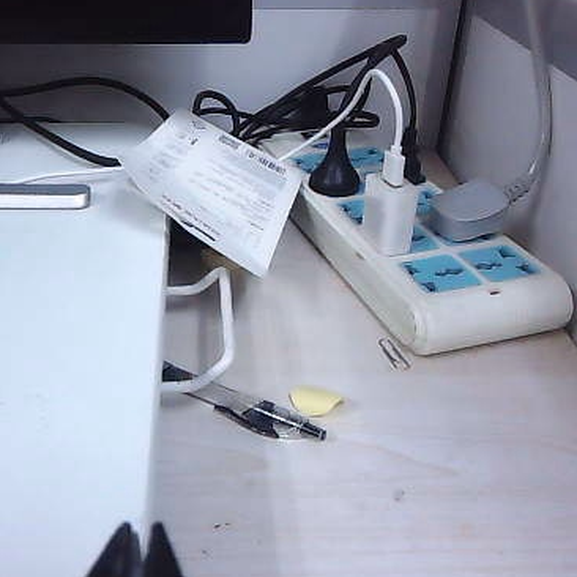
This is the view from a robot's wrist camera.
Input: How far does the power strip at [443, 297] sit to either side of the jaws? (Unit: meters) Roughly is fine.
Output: Right 0.13m
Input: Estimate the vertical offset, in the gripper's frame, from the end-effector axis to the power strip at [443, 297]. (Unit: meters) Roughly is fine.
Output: Down 0.14m
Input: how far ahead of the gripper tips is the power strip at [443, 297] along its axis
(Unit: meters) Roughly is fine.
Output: 0.26m
